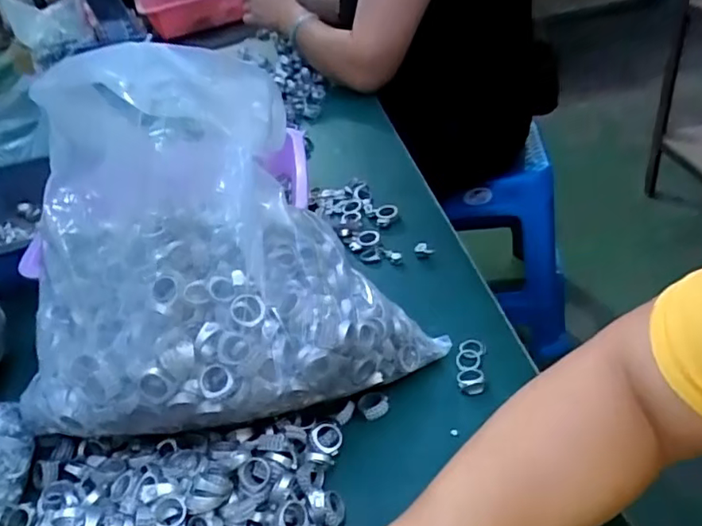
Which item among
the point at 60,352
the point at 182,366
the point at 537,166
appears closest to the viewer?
the point at 182,366

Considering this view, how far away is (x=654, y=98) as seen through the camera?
5.435ft

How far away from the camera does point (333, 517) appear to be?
1.260 ft

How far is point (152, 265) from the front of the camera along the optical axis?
442 mm

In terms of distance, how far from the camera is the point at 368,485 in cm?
41.6

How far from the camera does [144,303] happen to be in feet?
1.362

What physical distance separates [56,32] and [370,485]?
1.211m

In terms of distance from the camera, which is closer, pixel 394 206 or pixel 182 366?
pixel 182 366

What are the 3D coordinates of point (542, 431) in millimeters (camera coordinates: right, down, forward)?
(101, 89, 293)

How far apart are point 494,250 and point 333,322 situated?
121.4 cm

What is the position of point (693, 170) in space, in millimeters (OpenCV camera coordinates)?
(866, -233, 1441)

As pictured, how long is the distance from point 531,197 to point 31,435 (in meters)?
0.927

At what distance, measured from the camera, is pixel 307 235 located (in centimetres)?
46.7

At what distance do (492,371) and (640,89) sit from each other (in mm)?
1536

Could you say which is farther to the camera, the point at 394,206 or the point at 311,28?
the point at 311,28

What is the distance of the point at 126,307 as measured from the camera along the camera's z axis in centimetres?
42.0

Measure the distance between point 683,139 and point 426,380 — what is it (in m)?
1.240

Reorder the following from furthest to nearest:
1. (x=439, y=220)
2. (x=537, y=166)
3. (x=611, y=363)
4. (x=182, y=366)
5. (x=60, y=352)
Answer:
1. (x=537, y=166)
2. (x=439, y=220)
3. (x=60, y=352)
4. (x=182, y=366)
5. (x=611, y=363)

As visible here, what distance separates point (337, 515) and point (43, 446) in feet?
0.913

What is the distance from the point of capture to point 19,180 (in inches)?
32.51

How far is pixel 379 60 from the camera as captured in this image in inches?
43.35

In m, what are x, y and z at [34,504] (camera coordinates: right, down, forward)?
(-0.252, 0.193, 0.445)

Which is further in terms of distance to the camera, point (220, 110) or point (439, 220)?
point (439, 220)
